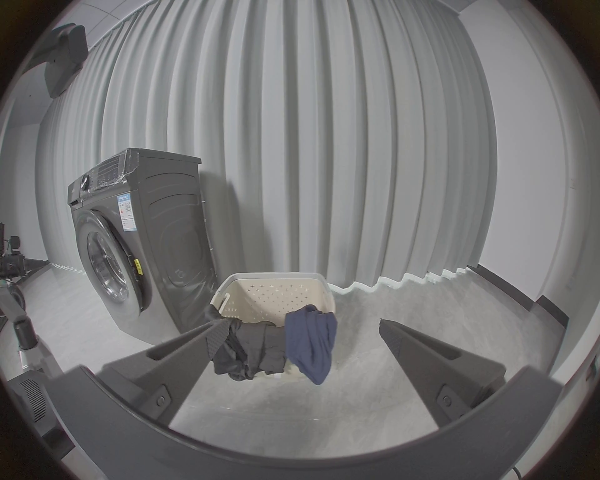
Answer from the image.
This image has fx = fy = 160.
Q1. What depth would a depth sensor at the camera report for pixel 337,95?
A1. About 71.6 cm.

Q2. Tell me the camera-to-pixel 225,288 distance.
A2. About 55.8 cm.

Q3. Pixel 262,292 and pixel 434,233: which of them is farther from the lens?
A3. Pixel 434,233.

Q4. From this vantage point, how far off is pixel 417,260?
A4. About 107.0 cm.

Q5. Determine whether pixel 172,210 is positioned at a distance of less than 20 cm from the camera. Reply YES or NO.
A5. NO.

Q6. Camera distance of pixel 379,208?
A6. About 89.9 cm.

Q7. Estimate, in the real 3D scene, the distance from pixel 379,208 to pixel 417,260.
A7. About 57.3 cm.

